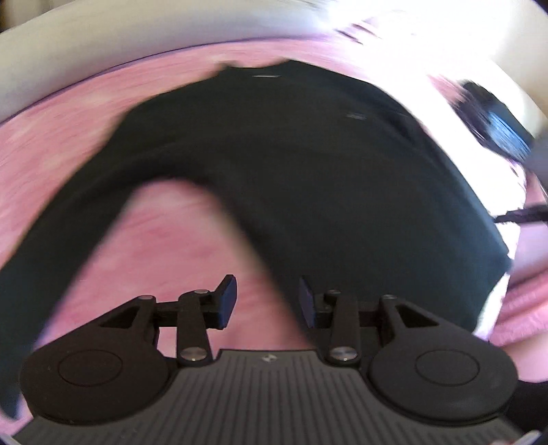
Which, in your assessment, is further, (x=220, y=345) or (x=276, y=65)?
(x=276, y=65)

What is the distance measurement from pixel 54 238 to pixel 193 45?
50.5 cm

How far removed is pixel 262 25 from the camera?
0.515 meters

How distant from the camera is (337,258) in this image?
0.268 m

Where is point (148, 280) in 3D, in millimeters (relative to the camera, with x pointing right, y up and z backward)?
(-117, -53, -220)

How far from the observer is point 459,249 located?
0.309 metres

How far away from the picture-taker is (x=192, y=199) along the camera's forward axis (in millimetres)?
273

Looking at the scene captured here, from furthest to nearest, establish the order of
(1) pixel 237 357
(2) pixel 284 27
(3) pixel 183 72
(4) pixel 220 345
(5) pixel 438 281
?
(2) pixel 284 27
(3) pixel 183 72
(5) pixel 438 281
(4) pixel 220 345
(1) pixel 237 357

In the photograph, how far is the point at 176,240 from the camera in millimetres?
246

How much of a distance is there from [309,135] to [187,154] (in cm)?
18.2

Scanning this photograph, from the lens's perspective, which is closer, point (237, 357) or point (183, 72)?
point (237, 357)

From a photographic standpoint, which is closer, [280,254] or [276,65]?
[280,254]

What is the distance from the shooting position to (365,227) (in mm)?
299

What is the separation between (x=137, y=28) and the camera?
0.343 metres

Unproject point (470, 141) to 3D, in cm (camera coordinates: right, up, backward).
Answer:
(57.3, 24.2, -53.7)

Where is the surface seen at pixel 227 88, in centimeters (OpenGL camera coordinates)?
(-7.6, 23.7, -39.1)

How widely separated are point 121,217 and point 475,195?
1.981 ft

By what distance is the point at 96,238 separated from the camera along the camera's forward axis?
0.223 m

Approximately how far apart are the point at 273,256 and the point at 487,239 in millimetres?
397

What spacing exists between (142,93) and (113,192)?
215mm

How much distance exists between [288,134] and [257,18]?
42.3 cm

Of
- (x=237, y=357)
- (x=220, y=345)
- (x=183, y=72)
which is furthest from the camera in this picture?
(x=183, y=72)

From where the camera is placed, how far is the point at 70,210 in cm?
22.9
